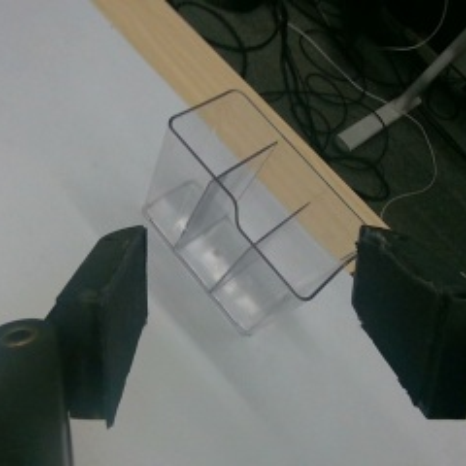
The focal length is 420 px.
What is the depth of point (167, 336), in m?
0.285
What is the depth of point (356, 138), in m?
1.413
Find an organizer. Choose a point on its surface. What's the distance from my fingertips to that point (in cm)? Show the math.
Where the fingertips would meet: at (245, 264), depth ≈ 11.2 cm
Organizer: at (257, 226), depth ≈ 31.6 cm
Ahead = object depth − fingertip depth = 31.6 − 11.2 = 20.4 cm
Right of the fingertips ≈ 2.5 cm
Down from the fingertips ≈ -1.4 cm
Distance = √(ahead² + right² + down²) = √(20.4² + 2.5² + (-1.4)²) = 20.6 cm
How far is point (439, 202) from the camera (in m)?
1.439
